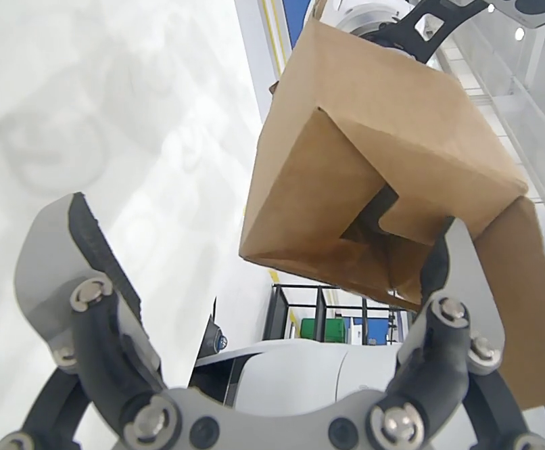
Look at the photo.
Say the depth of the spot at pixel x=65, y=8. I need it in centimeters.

21.6

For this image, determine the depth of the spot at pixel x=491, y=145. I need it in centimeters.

11.4

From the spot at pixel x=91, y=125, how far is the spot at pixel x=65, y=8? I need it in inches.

3.3

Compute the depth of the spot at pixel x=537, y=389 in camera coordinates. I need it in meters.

0.096

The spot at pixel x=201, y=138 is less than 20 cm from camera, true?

no

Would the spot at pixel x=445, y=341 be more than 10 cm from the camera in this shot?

no

